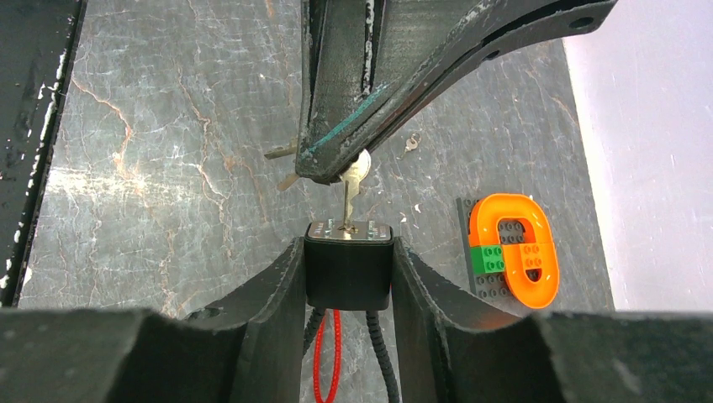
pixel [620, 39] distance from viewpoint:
24 in
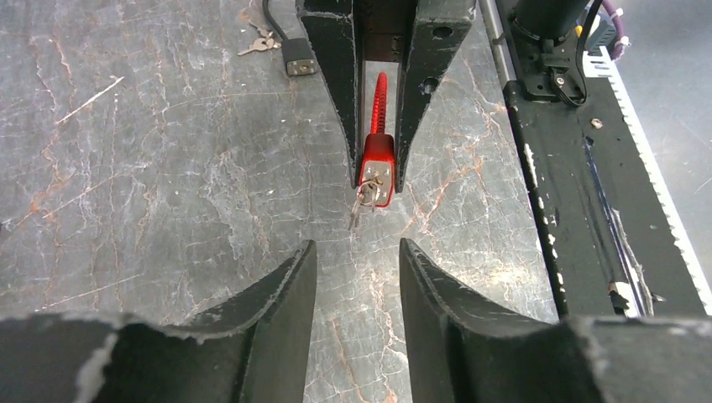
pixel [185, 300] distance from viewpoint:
10 in
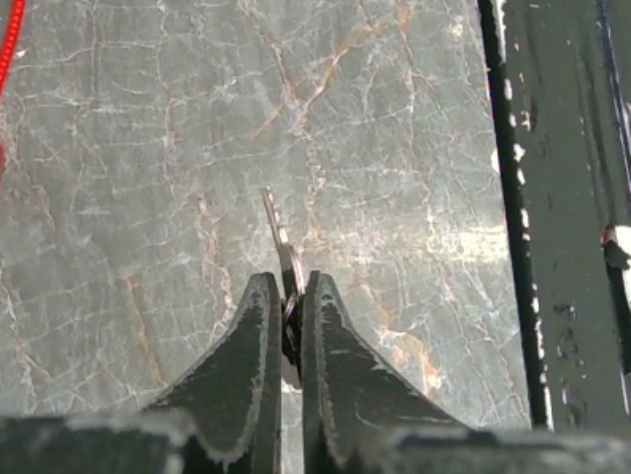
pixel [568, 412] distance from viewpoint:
12 in
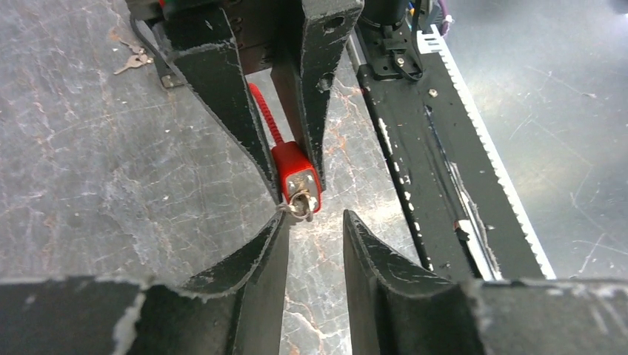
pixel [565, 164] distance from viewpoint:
15 in
